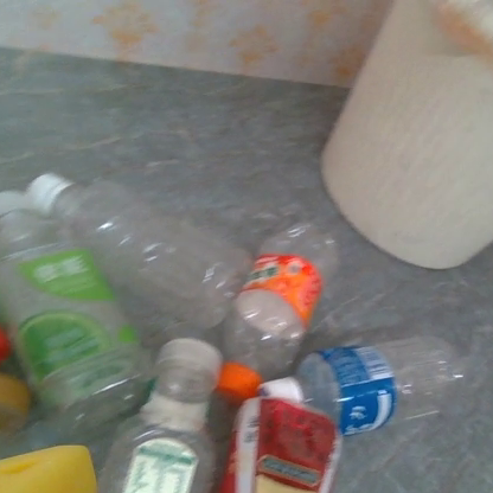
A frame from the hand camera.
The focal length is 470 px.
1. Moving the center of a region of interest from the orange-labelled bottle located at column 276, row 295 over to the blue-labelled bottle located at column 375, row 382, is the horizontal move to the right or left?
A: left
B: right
B
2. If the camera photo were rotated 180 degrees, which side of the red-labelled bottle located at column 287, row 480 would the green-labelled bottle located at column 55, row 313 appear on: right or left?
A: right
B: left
A
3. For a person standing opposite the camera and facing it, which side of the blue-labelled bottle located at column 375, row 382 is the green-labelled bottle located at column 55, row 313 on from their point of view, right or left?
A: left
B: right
B
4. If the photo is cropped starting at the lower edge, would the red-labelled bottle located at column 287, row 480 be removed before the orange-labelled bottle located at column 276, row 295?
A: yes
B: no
A
